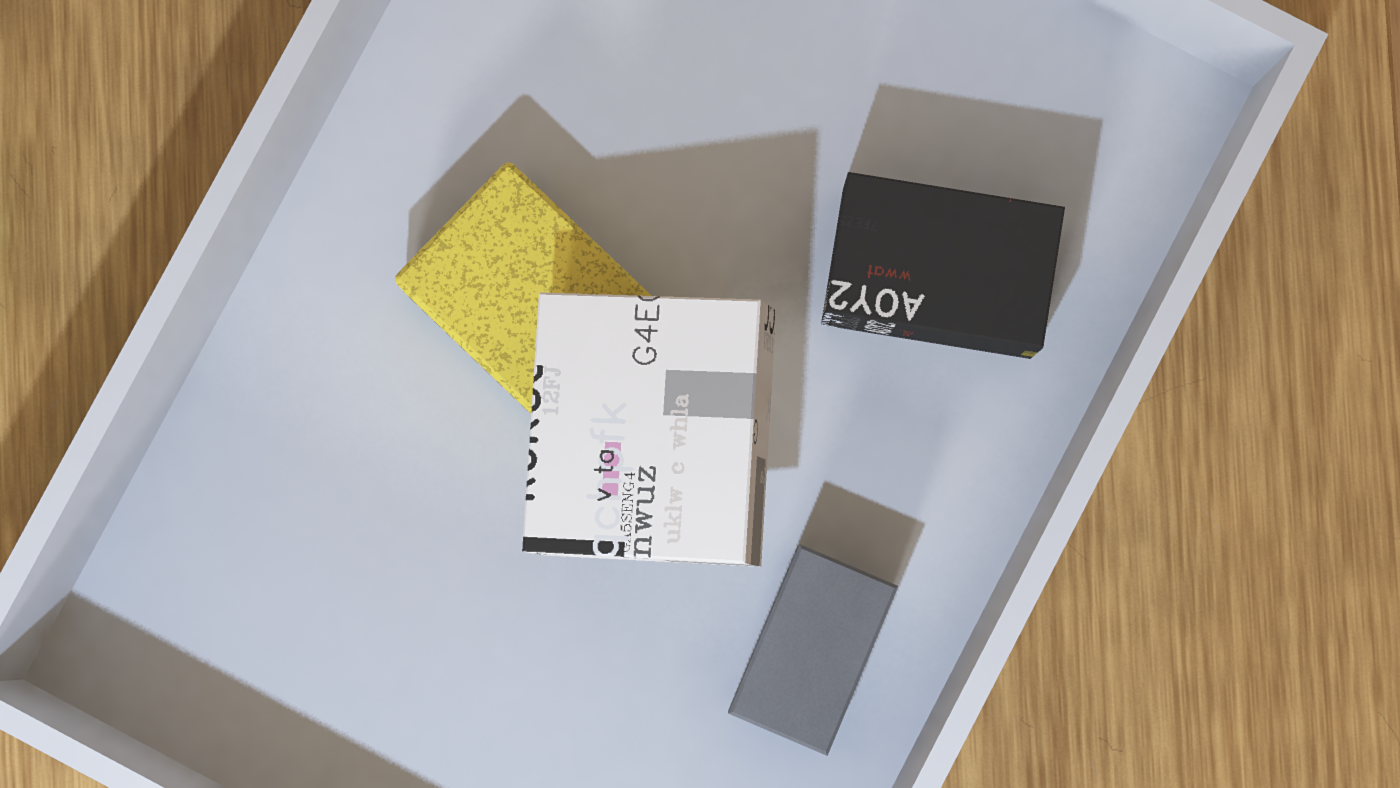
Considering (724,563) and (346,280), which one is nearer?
(724,563)

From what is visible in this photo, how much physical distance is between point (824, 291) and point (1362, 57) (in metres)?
0.208

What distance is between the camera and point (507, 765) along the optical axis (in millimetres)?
981

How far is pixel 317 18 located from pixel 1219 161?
0.311 m

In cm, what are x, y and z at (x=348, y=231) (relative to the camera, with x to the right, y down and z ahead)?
(-12.3, -5.7, 99.7)

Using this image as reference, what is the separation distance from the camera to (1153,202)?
996 mm

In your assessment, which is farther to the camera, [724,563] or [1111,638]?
[1111,638]

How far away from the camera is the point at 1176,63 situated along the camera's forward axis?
3.282ft

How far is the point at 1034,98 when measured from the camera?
3.279ft

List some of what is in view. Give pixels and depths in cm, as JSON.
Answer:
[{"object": "box", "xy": [650, 428], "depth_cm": 92.1}]

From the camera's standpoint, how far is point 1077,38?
3.285 feet

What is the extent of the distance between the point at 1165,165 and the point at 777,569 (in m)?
0.197

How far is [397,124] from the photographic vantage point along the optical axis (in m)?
1.000

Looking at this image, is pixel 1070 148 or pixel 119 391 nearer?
pixel 119 391

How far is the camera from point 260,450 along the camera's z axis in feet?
3.251

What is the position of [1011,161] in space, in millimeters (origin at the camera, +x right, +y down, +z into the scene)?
(110, -82, 998)

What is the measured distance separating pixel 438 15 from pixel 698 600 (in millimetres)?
226

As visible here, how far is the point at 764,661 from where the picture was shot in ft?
3.116
